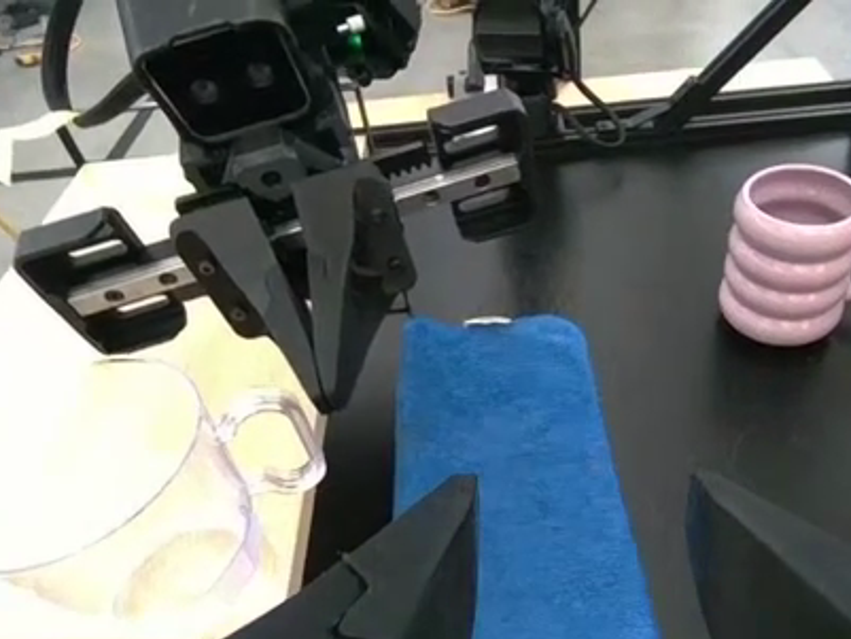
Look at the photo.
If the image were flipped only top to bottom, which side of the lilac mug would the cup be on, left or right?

left

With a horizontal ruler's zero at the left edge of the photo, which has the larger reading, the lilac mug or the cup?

the lilac mug

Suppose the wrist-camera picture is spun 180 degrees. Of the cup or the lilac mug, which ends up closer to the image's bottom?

the lilac mug

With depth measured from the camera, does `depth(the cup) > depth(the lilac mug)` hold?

no

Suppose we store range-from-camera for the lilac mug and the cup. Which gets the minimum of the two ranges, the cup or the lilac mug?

the cup

